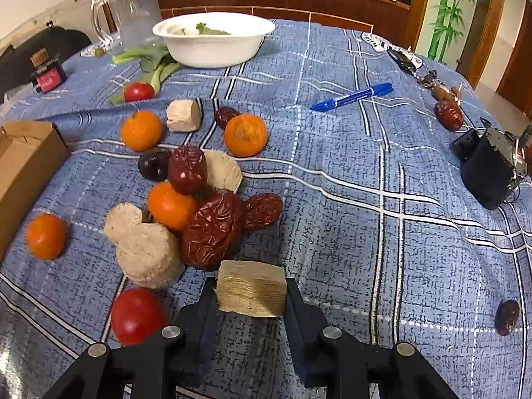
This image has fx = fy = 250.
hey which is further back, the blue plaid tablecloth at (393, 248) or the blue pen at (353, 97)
The blue pen.
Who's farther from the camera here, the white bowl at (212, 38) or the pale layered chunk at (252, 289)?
The white bowl.
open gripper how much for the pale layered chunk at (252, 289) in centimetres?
Around 3.1 centimeters.
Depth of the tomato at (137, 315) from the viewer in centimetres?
Around 10.0 centimeters.
